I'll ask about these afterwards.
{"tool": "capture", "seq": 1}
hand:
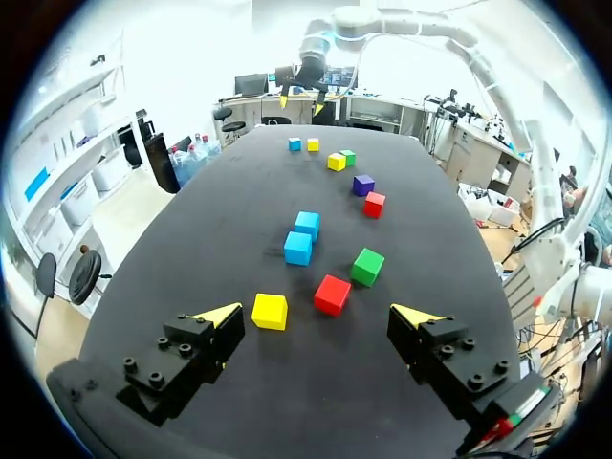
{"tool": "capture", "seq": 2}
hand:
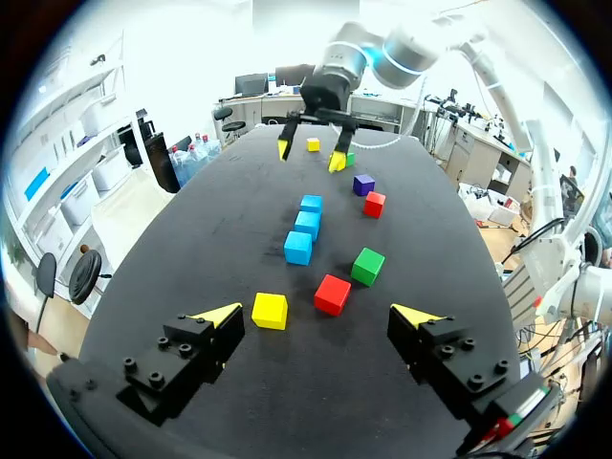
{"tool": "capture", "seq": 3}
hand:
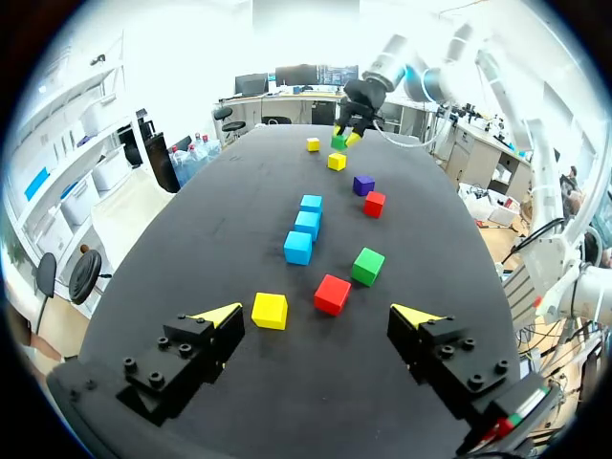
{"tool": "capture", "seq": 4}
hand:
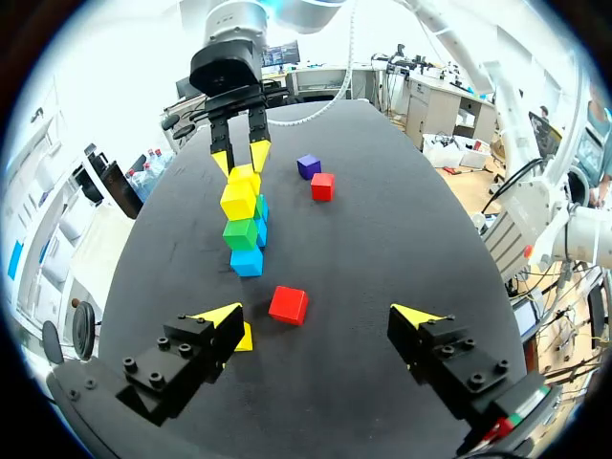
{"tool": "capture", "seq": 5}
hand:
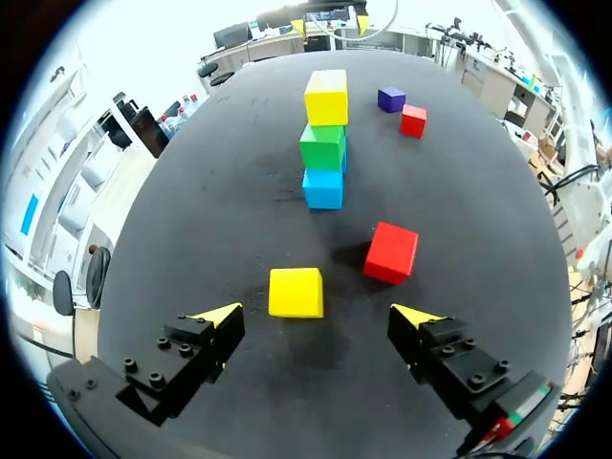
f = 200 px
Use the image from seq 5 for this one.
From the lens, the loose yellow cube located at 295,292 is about 0.12 m away.
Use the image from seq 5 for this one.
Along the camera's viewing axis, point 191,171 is 0.24 m out.
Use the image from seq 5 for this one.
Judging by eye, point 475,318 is 0.11 m from the camera.
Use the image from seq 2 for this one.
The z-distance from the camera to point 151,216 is 0.91 m.
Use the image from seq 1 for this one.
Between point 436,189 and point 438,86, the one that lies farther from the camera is point 438,86.
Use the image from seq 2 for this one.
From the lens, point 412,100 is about 2.16 m away.
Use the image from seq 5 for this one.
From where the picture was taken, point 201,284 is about 0.16 m away.
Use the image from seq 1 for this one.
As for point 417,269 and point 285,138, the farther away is point 285,138.
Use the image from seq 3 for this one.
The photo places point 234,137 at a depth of 2.38 m.
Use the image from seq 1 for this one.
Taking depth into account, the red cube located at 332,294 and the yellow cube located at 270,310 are 0.07 m apart.
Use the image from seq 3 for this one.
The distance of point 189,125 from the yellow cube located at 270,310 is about 2.82 m.
